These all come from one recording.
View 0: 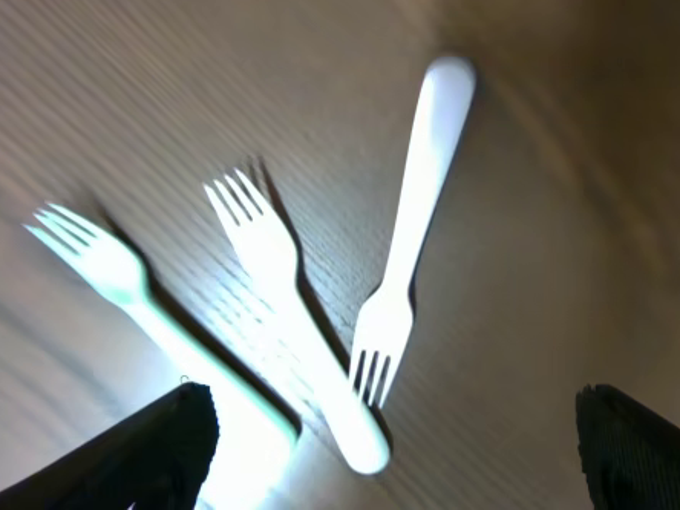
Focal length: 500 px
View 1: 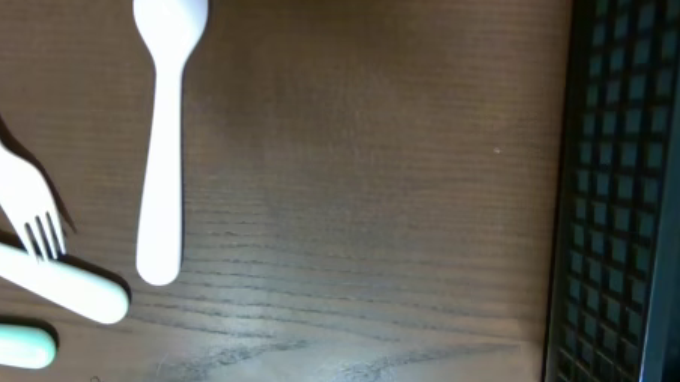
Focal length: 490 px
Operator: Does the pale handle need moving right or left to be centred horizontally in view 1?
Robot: right
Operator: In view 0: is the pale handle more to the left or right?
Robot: right
